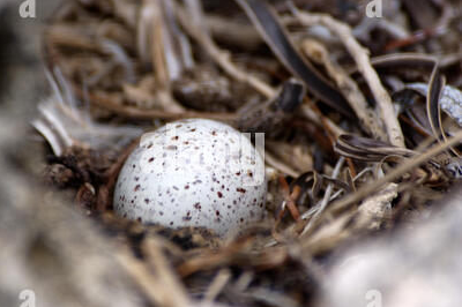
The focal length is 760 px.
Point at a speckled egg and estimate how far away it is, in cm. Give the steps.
Position in the image: (193, 178)
Edges: (116, 184), (263, 174)
Span in pixels = sqrt((263 - 116)**2 + (184 - 174)**2) = 147 px
Real span ~ 3.1 cm
Depth = focal length * real span / span in pixels = 760 * 3.1 / 147 = 16.0 cm
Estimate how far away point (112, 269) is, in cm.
12.7
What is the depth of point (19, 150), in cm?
12.5
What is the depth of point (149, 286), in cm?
12.5
